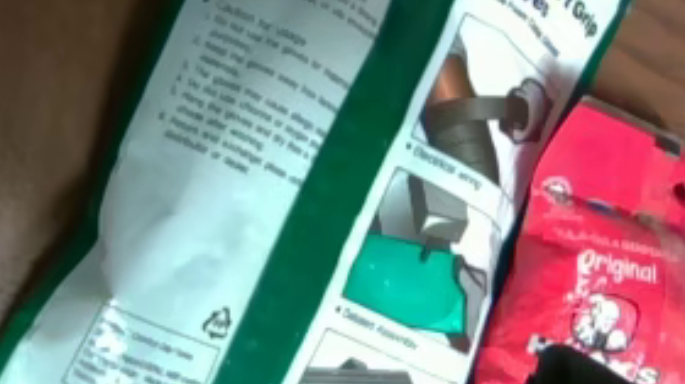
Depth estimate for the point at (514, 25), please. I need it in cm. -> 23.4 cm.
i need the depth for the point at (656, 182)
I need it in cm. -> 25.9 cm.
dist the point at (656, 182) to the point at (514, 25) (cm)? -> 6.7 cm.
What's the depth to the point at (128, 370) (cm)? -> 19.0 cm.
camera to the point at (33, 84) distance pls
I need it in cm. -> 20.6 cm.
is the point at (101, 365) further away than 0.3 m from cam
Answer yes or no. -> No.
